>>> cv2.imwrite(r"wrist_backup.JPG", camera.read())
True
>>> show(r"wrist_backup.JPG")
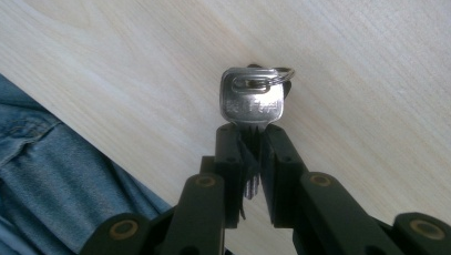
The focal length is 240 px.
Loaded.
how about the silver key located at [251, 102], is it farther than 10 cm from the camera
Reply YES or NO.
NO.

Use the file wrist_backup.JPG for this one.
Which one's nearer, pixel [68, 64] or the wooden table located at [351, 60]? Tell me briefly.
It's the wooden table located at [351, 60].

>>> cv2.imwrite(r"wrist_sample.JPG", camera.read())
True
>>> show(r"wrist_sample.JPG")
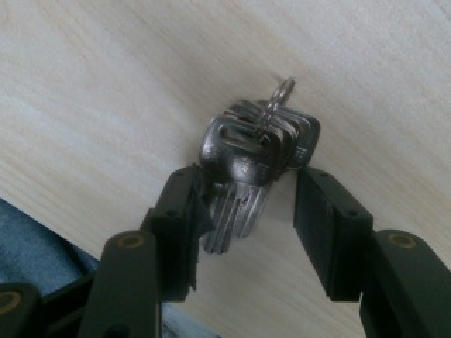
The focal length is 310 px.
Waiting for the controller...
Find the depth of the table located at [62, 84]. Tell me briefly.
About 9.8 cm.

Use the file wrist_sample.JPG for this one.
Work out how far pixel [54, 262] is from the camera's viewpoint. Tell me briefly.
Close to 19.2 cm.

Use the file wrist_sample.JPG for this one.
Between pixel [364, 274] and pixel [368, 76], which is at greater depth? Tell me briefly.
Probably pixel [368, 76].

